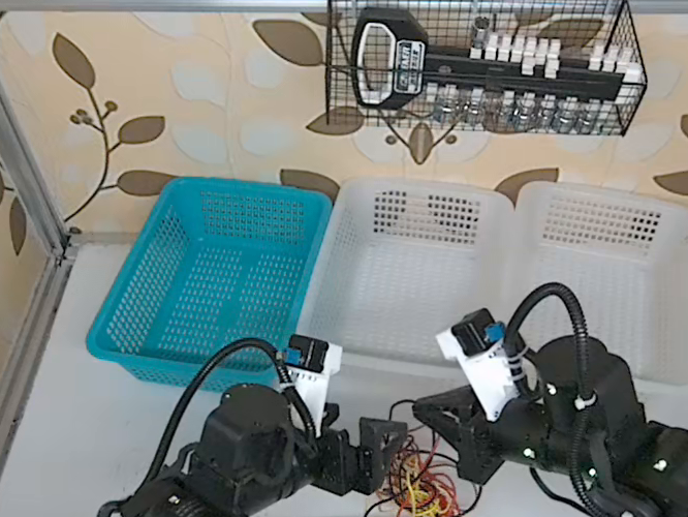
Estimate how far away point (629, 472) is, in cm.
60.3
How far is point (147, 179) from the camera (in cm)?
116.7
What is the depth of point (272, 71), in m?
1.019
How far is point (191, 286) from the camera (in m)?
1.168
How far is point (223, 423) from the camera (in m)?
0.596
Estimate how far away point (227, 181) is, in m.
1.179
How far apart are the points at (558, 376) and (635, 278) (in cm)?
64.9
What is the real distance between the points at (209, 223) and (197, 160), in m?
0.107
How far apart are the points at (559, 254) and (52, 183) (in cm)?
80.2
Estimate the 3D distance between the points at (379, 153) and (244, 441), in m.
0.645
